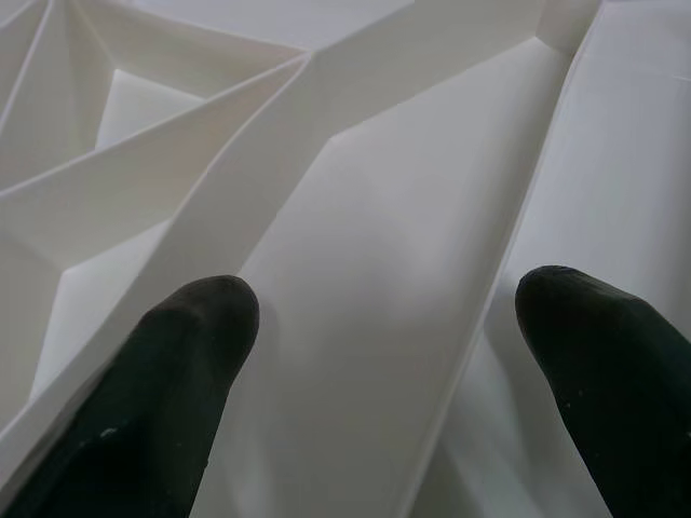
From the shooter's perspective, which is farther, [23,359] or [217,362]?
[23,359]

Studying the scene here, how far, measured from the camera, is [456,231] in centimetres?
13.0

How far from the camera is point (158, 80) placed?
160 millimetres

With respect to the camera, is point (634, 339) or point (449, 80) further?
point (449, 80)

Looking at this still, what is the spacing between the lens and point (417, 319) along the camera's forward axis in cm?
12.0

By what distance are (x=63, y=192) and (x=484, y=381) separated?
0.390 feet

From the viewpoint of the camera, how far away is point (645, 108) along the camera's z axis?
0.140 meters

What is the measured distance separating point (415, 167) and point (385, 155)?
11 millimetres

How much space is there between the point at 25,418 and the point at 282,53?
0.119 meters

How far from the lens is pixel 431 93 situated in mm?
156

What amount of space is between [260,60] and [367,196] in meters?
0.056

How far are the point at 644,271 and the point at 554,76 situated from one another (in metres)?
0.073

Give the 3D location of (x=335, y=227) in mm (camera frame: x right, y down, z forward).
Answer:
(-4, -9, 136)

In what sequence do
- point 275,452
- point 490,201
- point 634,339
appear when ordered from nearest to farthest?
1. point 634,339
2. point 275,452
3. point 490,201

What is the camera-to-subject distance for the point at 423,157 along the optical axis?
0.147 m

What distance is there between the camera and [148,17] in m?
0.156

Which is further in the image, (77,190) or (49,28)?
(49,28)

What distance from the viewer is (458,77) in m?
0.155

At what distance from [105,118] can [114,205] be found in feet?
0.161

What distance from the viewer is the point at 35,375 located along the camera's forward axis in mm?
117

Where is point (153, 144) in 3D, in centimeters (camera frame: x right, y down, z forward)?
(-5.4, -3.1, 12.4)

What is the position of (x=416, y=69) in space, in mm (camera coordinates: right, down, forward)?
(24, -64, 151)

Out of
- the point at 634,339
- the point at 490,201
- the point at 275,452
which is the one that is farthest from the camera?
the point at 490,201
